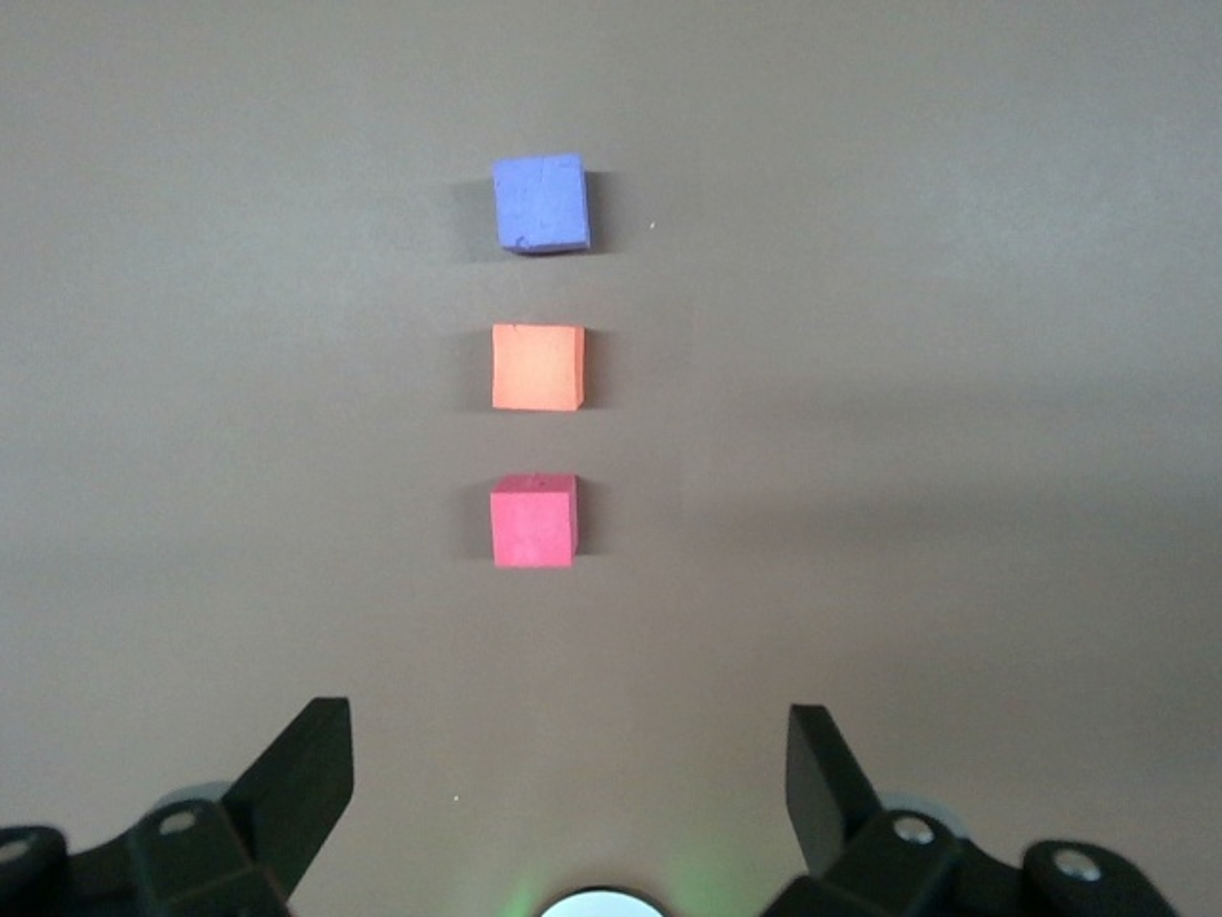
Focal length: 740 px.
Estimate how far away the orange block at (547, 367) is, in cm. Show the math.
Real span ≈ 6.5 cm
Endpoints: (493, 367), (583, 367)
Span in the image = 583 − 493 = 90 px
Distance = focal length × real span / span in the image = 740 × 6.5 / 90 = 53.4 cm
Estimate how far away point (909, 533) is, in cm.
61.8
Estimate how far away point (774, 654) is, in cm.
64.3
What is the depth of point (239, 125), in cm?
56.3
